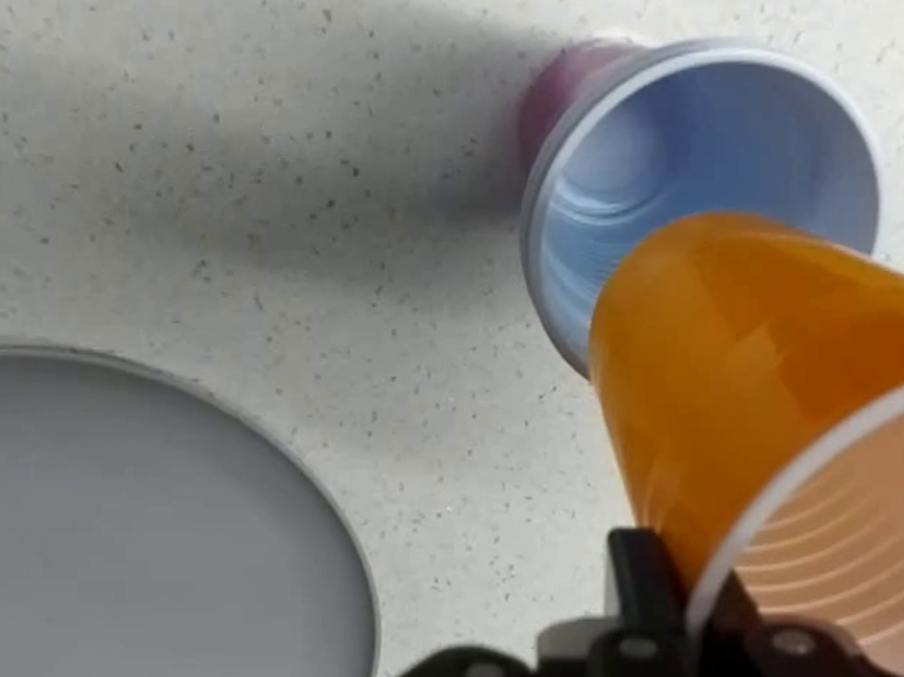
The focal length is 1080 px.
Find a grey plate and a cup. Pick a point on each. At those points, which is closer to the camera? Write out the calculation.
Grey plate: at (46, 605), depth ≈ 45.7 cm
Cup: at (673, 131), depth ≈ 36.6 cm
Compare the depths: 36.6 < 45.7
Closer to the camera: cup
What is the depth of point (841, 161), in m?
0.28
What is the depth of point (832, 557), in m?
0.22
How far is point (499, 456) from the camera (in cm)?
44.6
